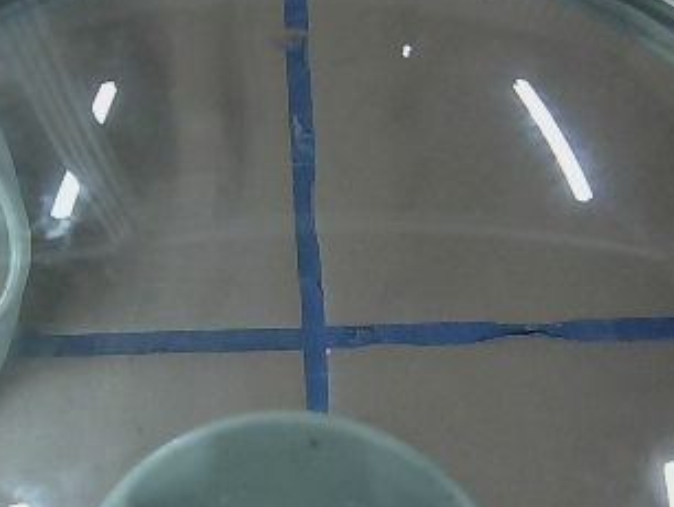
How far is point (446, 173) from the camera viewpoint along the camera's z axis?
1.426 ft

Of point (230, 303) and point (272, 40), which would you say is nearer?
point (272, 40)

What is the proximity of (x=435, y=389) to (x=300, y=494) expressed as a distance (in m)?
0.296

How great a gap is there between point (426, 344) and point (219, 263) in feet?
0.312

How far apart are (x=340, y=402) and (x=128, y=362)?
0.095 m

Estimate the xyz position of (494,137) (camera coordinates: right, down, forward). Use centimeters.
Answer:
(6.4, -4.8, 42.8)

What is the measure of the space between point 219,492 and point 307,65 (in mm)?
287

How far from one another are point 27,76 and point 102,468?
0.280 m

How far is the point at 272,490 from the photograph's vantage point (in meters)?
0.155

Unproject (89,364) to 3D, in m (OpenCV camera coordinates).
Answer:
(-0.111, 0.050, 0.450)

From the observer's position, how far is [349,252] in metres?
0.440

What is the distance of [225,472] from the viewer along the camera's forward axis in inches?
6.20

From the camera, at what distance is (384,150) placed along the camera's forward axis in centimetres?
43.3

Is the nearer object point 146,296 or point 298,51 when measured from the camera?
point 298,51

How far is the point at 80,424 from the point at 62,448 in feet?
0.046

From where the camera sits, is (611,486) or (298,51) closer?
(298,51)

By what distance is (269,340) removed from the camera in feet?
1.465

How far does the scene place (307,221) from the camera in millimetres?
439

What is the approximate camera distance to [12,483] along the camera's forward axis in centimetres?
45.5

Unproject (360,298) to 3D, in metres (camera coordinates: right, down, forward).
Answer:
(0.010, 0.019, 0.443)

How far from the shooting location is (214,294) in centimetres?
44.5
